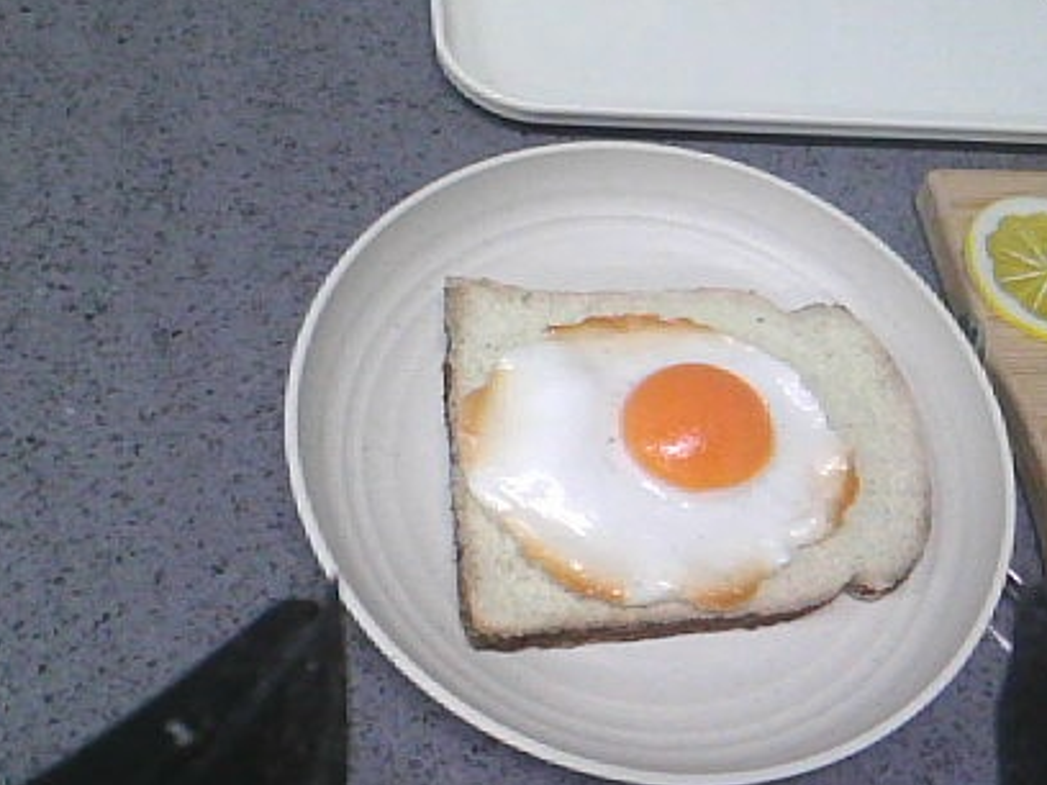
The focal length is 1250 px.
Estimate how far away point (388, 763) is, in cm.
29.8
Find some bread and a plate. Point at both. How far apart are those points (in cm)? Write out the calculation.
Bread: pixel (517, 609), depth ≈ 30.8 cm
Plate: pixel (591, 216), depth ≈ 39.3 cm
Offset across the image ≈ 10.8 cm
Depth offset = 39.3 - 30.8 = 8.5 cm
Total distance = √(offset across the image² + depth offset²) = √(10.8² + 8.5²) = 13.7 cm
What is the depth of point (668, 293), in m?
0.369
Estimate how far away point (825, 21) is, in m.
0.483
